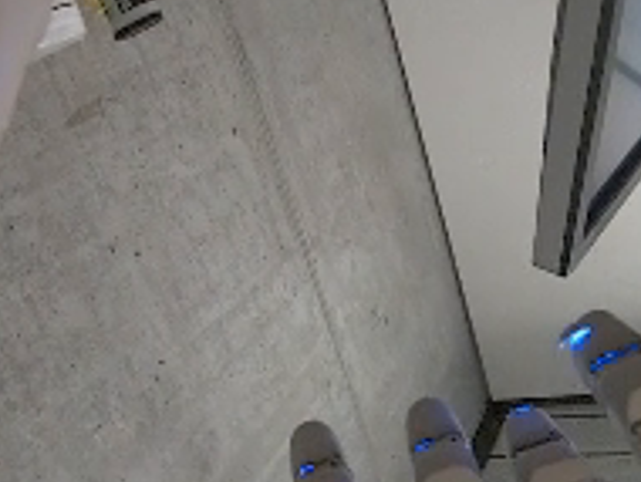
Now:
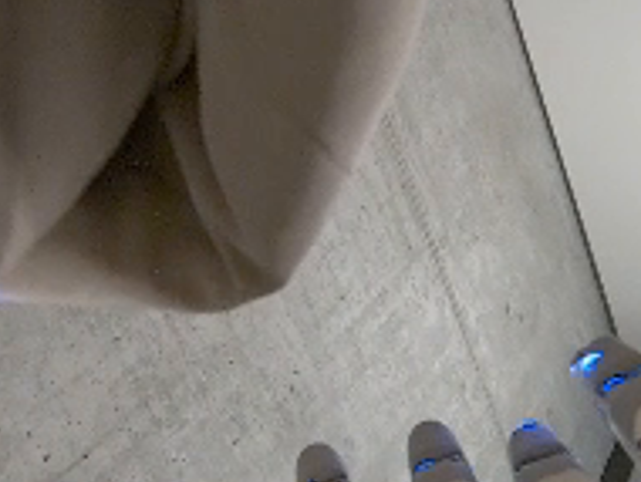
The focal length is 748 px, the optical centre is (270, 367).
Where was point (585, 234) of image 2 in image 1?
[450, 246]
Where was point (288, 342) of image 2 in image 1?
[155, 331]
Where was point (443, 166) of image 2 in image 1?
[318, 170]
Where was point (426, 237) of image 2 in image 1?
[299, 238]
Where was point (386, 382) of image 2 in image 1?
[253, 376]
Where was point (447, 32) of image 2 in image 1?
[326, 40]
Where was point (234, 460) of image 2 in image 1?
[93, 447]
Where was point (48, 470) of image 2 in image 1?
out of view
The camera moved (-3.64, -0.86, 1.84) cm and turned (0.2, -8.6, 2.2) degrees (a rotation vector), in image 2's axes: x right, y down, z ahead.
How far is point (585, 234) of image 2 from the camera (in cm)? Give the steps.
In image 1: (450, 246)
Lens distortion: small, but non-square pixels can throw off triangulation
Depth by eye ≈ 224.3 cm
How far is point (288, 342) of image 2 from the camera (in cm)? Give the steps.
In image 1: (155, 331)
Lens distortion: small
Corrected for the turn = (155, 331) rotated by (-0.2, 8.6, -2.2) degrees = (267, 336)
Shift in x = 267 − 288 = -21 px
Pixels from centre = 267 − 270 = -3 px
Depth = (focal length × move right − pixels from centre × move ahead) ÷ shift = (748 × (-3.64) − (-3) × 1.84) ÷ (-21) = (-2722.72 − (-5.52)) ÷ (-21) = -2717.2 ÷ (-21) = 129.4 cm
